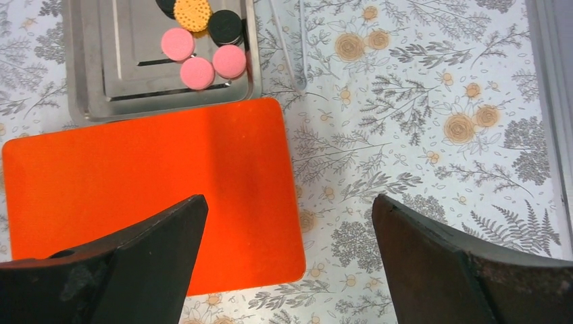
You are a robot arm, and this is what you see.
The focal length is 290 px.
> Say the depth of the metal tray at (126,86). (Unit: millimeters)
396 mm.
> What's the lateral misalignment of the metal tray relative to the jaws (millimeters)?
Left 222 mm.
